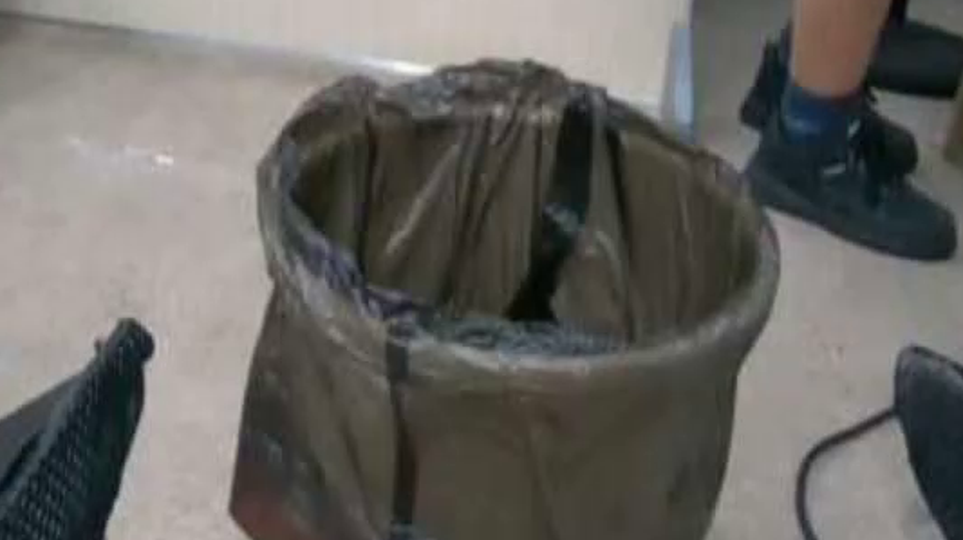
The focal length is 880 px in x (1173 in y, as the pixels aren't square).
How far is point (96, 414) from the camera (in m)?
0.10
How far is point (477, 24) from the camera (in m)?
1.43
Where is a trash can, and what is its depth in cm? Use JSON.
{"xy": [524, 279], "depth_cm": 55.7}
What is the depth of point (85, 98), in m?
1.26
